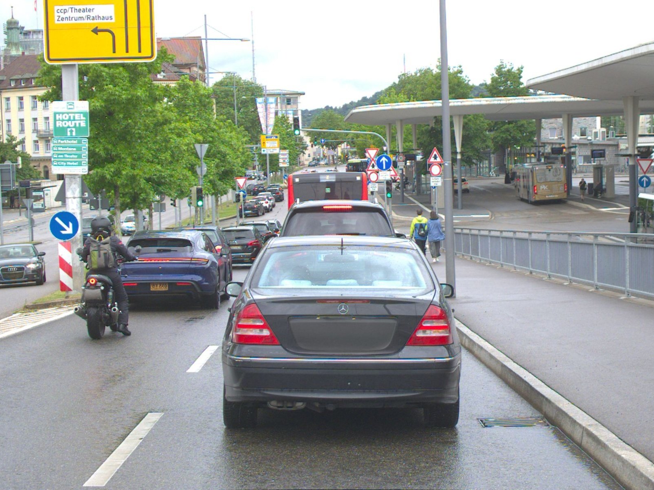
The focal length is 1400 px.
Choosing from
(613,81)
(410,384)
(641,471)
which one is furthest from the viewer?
(613,81)

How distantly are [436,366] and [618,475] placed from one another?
1.48m

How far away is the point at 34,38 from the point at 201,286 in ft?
27.3

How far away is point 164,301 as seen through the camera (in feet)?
78.0

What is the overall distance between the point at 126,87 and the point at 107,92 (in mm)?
1728

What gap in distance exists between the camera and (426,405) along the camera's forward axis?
9145 millimetres

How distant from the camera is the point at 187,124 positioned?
5692 centimetres

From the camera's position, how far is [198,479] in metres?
8.31

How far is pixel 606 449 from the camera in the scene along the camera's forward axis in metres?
8.77

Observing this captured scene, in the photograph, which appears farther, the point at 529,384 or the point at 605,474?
the point at 529,384

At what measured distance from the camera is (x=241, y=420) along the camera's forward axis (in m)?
9.93

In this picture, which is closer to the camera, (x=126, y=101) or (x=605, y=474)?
(x=605, y=474)

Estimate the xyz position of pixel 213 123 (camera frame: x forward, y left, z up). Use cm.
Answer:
(6820, 551, 586)

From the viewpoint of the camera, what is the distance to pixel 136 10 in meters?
29.1

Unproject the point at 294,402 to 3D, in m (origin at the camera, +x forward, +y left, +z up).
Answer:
(9.25, 0.21, -1.03)

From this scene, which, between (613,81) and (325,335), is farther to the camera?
(613,81)

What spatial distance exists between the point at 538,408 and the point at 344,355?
107 inches

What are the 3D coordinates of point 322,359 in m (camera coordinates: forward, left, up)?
(9.16, 0.03, -0.75)

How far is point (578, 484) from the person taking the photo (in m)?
8.19

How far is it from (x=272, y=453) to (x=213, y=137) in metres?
48.8

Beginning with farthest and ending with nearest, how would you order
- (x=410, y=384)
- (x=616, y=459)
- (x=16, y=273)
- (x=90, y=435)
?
(x=16, y=273), (x=90, y=435), (x=410, y=384), (x=616, y=459)

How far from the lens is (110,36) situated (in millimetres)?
29082

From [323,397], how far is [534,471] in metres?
1.48
